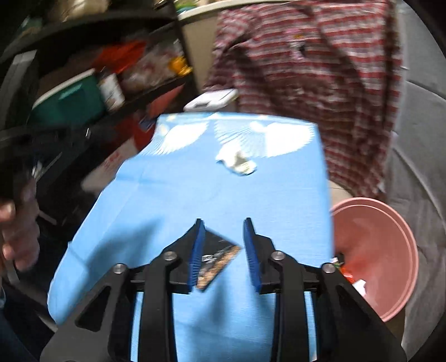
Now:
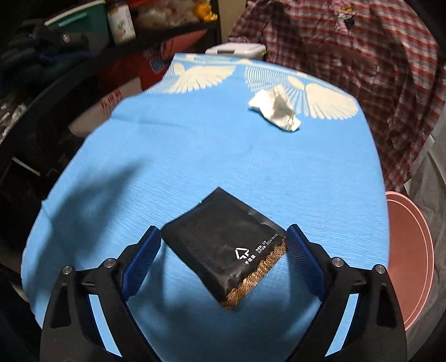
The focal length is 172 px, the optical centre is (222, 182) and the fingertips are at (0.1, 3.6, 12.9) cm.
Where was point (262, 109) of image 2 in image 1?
[226, 161]
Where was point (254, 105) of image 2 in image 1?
[220, 158]
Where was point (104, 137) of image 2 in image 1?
[111, 194]
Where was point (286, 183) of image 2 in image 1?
[242, 214]
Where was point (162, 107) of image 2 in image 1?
[154, 169]
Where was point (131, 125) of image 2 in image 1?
[132, 185]
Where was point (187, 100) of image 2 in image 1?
[171, 158]
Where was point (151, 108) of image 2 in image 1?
[145, 169]
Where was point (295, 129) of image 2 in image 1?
[252, 171]
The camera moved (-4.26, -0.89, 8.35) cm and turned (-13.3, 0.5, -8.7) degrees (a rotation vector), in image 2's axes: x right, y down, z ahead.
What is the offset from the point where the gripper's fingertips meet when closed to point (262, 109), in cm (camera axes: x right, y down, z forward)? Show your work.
In image 1: (226, 161)
Lens distortion: too large to triangulate
Depth by eye ≈ 24.2 cm
Right of the camera ≈ 6.1 cm
Down from the camera ≈ -11.4 cm
From the fingertips = (right, down, depth) − fingertips = (6.1, -11.4, 24.2) − (0.1, 3.6, 12.9) = (6.0, -15.0, 11.3) cm
Between the fingers? no
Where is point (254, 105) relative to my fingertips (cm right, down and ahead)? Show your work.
In image 1: (220, 158)
Lens distortion: too large to triangulate
Depth by eye ≈ 24.9 cm
Right of the camera ≈ 5.0 cm
Down from the camera ≈ -12.4 cm
From the fingertips = (right, down, depth) − fingertips = (5.0, -12.4, 24.9) − (0.1, 3.6, 12.9) = (4.9, -16.0, 12.0) cm
Between the fingers? no
